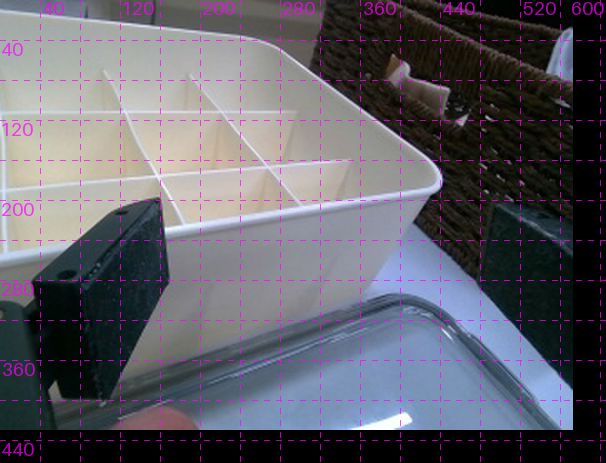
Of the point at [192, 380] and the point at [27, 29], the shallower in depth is the point at [192, 380].
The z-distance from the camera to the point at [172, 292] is 12.7 cm.
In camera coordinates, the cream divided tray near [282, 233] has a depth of 13.4 cm.
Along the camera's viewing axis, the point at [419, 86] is 28.0 cm out.
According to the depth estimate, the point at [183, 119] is 22.8 cm from the camera.
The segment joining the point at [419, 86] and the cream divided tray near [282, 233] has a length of 20.2 cm.
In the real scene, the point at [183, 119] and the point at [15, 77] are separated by 10.4 cm, point to point.
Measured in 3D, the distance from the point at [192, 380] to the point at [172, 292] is 4.9 cm.
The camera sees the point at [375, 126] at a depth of 21.2 cm.
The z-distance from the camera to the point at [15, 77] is 22.7 cm.
